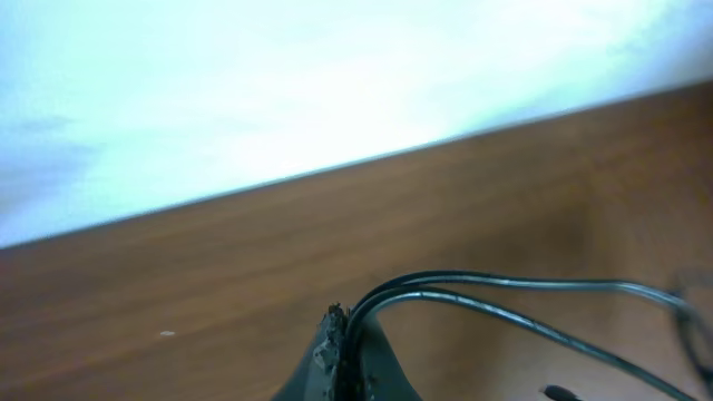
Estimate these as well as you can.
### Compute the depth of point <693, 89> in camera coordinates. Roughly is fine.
Estimated at 27 in.

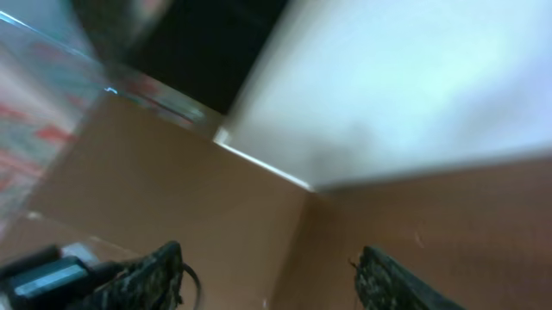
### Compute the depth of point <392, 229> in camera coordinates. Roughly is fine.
Estimated at 22 in.

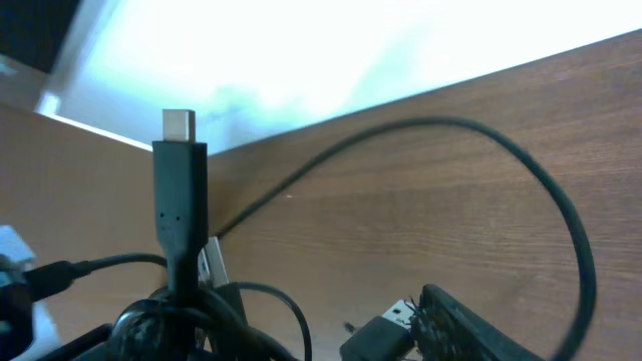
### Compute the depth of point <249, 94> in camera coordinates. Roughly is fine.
Estimated at 23 in.

